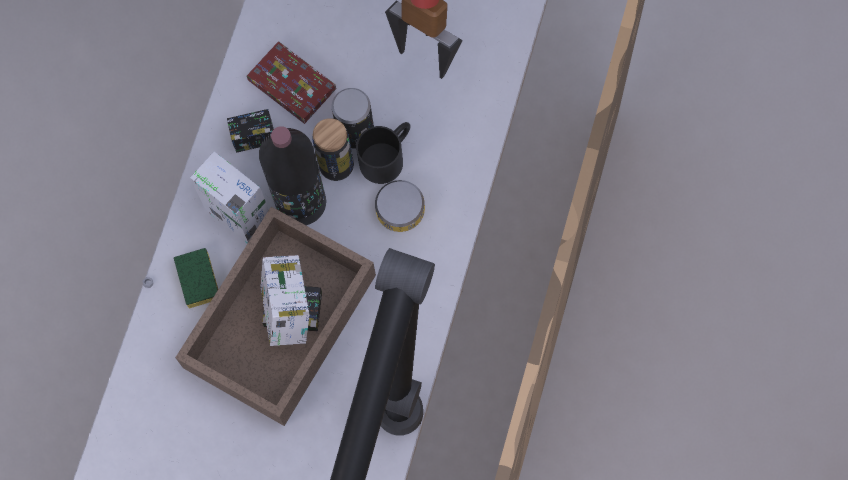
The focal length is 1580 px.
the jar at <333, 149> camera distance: 2.6 meters
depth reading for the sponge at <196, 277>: 2.7 meters
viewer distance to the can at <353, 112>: 2.6 meters
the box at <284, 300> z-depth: 2.5 meters
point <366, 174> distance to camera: 2.7 meters
